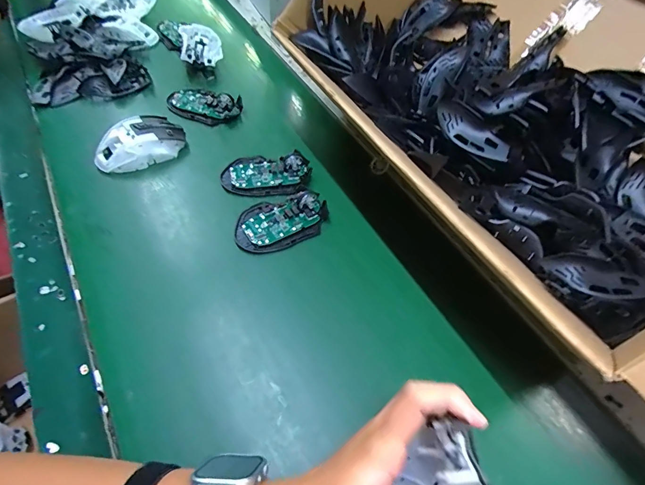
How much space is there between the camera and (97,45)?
0.64 m

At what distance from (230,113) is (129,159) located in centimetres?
17.0

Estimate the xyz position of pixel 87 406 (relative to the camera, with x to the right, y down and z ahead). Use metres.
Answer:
(-0.199, 0.140, 0.316)

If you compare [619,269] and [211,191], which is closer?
[619,269]

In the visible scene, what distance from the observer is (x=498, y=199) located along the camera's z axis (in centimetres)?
38.4

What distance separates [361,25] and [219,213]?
322 mm

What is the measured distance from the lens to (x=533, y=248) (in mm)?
381

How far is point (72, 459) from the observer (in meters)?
0.26

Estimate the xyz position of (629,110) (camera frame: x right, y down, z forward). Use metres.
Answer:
(0.318, -0.137, 0.380)

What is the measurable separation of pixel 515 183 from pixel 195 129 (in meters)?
0.43

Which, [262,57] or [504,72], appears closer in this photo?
[504,72]

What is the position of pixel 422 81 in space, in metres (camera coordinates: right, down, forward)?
(0.133, -0.214, 0.493)

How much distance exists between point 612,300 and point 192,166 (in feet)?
1.66

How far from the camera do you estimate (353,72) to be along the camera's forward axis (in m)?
0.46

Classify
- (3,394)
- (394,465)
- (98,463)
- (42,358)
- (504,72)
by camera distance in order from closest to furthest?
(394,465) → (98,463) → (42,358) → (504,72) → (3,394)

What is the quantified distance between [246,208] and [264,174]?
5.8 cm

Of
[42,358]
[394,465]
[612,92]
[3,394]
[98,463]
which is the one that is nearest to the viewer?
[394,465]

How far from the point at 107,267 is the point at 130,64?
1.204 feet

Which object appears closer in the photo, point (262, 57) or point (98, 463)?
point (98, 463)

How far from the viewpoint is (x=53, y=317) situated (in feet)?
1.19

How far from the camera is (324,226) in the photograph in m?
0.46

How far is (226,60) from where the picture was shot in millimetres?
647

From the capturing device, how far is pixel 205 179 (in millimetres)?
504
